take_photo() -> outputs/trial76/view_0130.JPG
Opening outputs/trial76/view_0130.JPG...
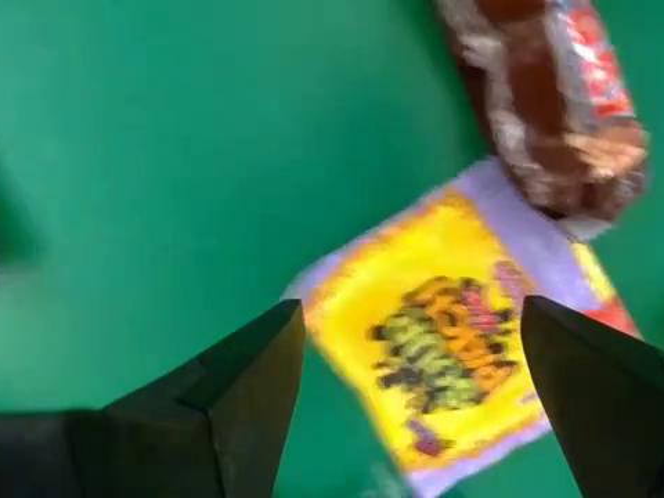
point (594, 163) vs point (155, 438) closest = point (155, 438)
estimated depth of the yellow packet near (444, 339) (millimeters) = 122
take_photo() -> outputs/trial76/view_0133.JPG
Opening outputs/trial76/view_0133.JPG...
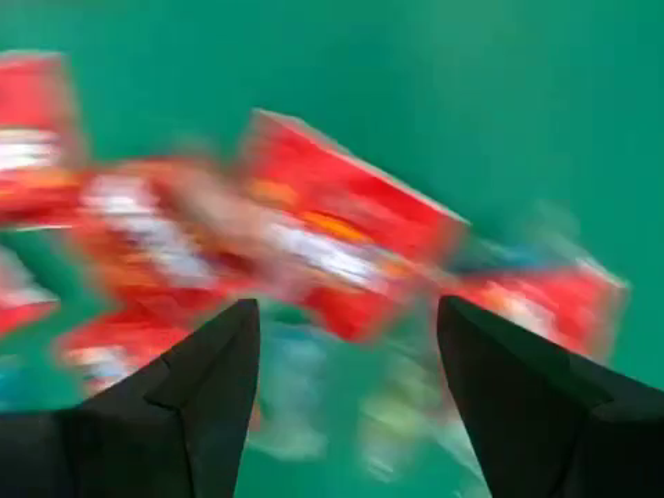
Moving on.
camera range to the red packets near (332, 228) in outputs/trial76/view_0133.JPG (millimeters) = 181
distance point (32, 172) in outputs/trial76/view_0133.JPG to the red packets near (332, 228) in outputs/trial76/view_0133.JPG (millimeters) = 126
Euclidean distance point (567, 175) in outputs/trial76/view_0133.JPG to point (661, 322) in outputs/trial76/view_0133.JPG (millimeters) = 77
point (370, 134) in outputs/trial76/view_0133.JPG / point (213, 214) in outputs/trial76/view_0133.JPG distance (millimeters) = 70
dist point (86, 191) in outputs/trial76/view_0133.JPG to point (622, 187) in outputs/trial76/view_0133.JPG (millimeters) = 211
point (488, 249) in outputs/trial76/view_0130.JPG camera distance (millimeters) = 118
